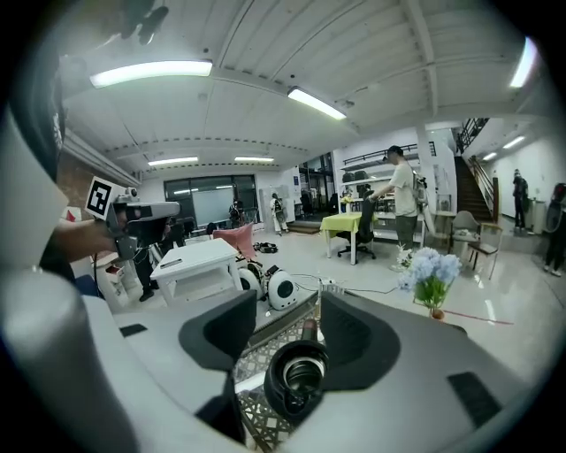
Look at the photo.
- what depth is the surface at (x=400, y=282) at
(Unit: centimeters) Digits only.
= 129.4
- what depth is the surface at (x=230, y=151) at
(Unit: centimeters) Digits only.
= 354.6
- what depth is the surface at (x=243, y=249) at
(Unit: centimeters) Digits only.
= 204.6
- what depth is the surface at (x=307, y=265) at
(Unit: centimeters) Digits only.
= 223.8
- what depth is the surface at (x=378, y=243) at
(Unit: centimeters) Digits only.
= 260.6
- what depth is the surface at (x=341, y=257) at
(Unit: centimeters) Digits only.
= 230.6
